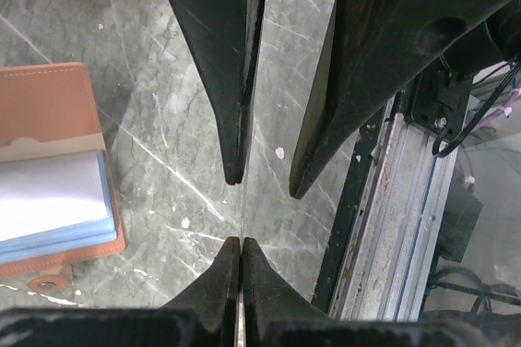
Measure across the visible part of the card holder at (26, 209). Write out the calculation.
True size ≈ 7.0 cm
Opposite edges: (27, 160), (43, 254)
Size in the image = sqrt((43 - 27)^2 + (254 - 160)^2) = 95 px
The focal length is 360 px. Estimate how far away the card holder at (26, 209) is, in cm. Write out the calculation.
Depth = focal length * true size / size in the image = 360 * 7.0 / 95 = 26.5 cm
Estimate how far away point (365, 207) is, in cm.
36.6
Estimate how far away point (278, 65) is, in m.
0.336
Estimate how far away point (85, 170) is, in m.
0.258
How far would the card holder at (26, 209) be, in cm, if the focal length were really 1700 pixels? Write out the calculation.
Depth = focal length * true size / size in the image = 1700 * 7.0 / 95 = 125.3 cm
